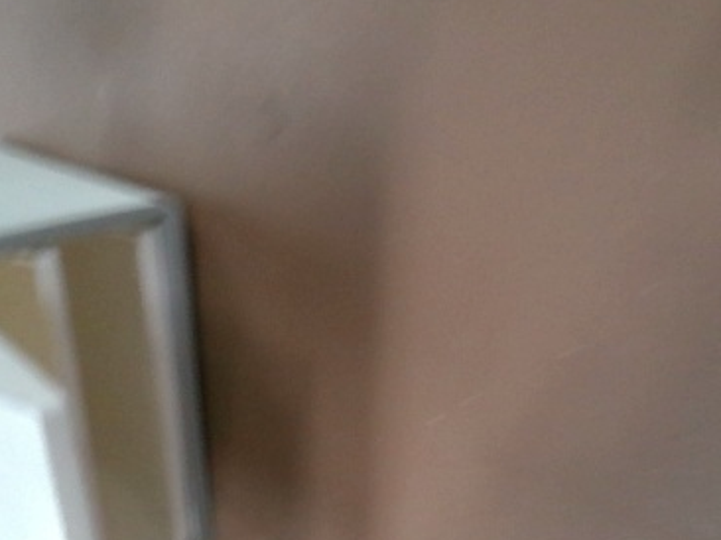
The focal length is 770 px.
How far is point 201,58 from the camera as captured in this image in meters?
0.439

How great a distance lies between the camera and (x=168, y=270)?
483 millimetres

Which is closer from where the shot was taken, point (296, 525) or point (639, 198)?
point (639, 198)

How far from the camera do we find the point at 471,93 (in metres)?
0.303

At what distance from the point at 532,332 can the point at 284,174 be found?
16.6 centimetres

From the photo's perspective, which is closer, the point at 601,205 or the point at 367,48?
the point at 601,205

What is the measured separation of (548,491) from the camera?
305 millimetres

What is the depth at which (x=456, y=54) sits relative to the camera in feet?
1.002

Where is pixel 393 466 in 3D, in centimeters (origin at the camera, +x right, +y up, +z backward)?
(1.6, -9.9, -37.8)

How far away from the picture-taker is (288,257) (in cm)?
41.3

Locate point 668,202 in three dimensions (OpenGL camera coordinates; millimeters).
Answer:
(99, 21, -250)

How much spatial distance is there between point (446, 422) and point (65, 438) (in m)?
0.163

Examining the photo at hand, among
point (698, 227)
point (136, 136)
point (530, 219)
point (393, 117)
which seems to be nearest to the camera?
point (698, 227)

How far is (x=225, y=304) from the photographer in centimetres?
47.1

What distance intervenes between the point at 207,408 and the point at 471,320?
0.258m

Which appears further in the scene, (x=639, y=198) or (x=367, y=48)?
(x=367, y=48)

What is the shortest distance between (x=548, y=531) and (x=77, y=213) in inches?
12.44

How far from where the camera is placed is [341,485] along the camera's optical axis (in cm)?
41.5

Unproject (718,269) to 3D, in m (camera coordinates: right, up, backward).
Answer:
(0.112, 0.000, -0.241)

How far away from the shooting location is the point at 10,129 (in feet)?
2.240

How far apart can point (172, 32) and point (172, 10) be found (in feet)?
0.038

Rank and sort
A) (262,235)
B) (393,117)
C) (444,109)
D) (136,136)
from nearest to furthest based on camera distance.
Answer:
(444,109)
(393,117)
(262,235)
(136,136)

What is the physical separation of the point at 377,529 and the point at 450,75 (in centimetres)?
23.3
